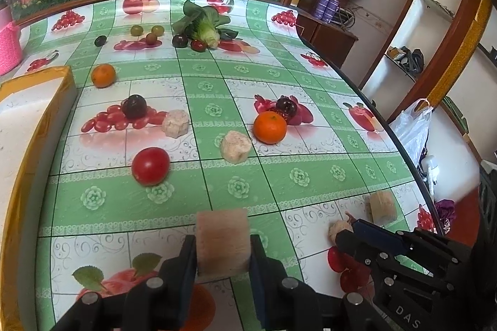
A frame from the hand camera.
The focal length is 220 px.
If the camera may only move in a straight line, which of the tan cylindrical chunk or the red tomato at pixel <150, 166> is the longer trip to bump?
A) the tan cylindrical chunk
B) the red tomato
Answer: B
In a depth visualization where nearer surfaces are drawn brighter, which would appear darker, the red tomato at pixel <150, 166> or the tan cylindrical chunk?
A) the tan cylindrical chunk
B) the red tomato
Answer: B
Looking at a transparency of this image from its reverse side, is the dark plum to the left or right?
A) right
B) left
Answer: A
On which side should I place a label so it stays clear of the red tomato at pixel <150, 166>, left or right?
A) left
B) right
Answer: B
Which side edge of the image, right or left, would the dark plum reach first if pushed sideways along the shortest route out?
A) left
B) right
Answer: A
